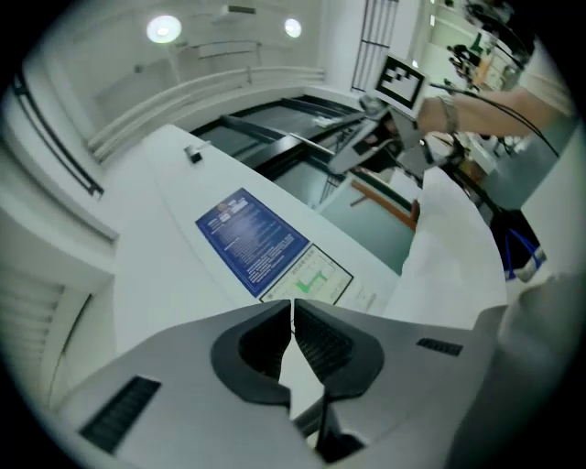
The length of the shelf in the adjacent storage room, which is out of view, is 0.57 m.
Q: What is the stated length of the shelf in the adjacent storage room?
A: 0.57 m
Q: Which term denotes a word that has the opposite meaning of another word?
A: An antonym
Q: If you measured straight from the blue notice located at (253, 239) to the surface at (194, 309) with a ruler, what would you get? Reply in plain English.
A: Roughly 36.0 centimeters in a straight line.
Q: What distance separates the surface at (288, 206) from the surface at (259, 217)? Reply in plain English.
A: It's about 14.7 centimeters.
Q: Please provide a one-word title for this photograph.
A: Gripper
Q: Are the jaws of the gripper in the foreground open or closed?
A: The gripper is closed, or very nearly so.
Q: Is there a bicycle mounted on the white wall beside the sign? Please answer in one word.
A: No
